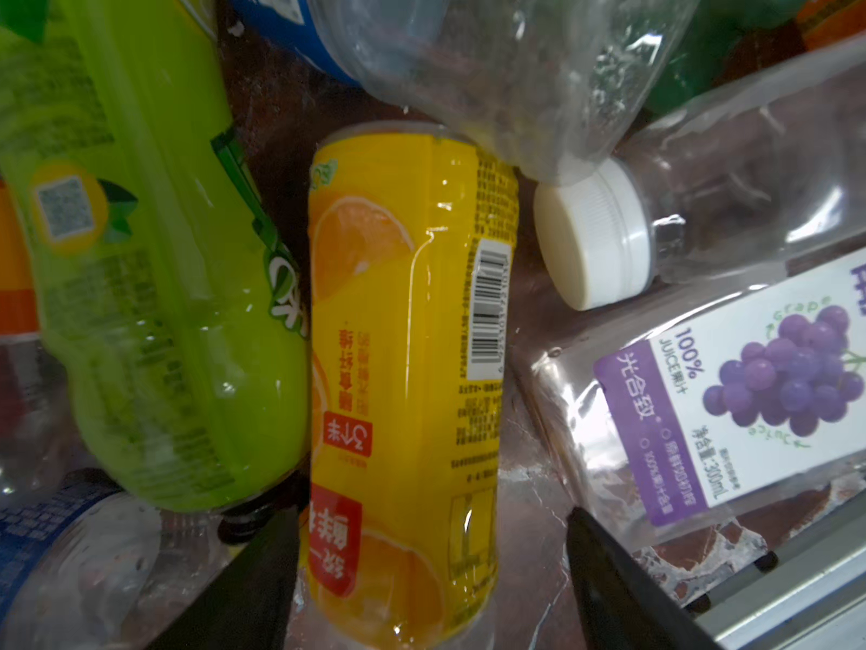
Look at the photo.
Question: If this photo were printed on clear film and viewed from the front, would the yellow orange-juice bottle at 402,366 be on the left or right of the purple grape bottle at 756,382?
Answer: left

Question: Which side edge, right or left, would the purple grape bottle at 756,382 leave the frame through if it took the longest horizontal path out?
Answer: left

